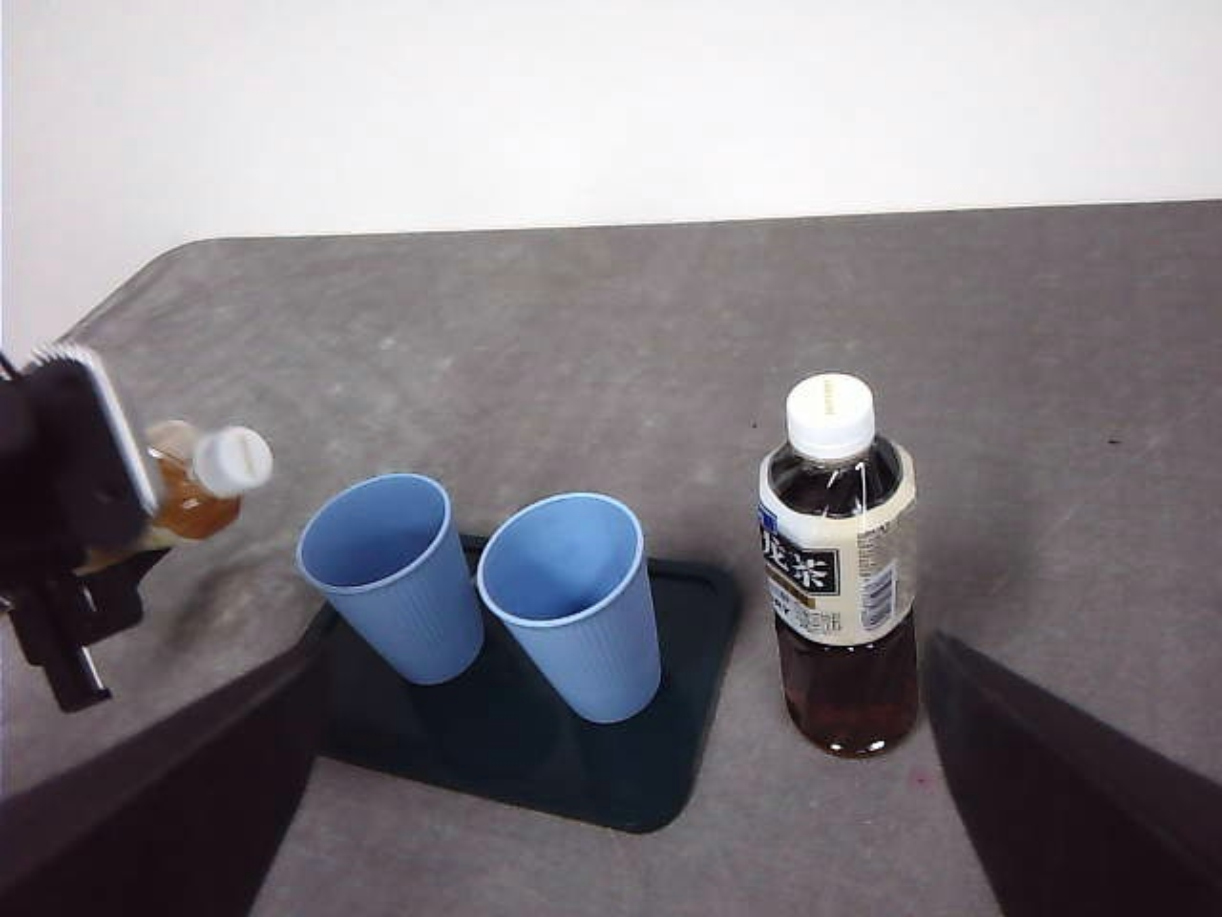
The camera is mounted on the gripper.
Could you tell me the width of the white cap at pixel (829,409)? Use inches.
1.2 in.
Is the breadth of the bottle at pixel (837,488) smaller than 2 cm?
No.
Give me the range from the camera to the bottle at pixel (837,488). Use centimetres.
31.4 cm.
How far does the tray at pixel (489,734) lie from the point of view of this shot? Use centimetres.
47.2 cm.
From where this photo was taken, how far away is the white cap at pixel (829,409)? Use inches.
12.1 in.
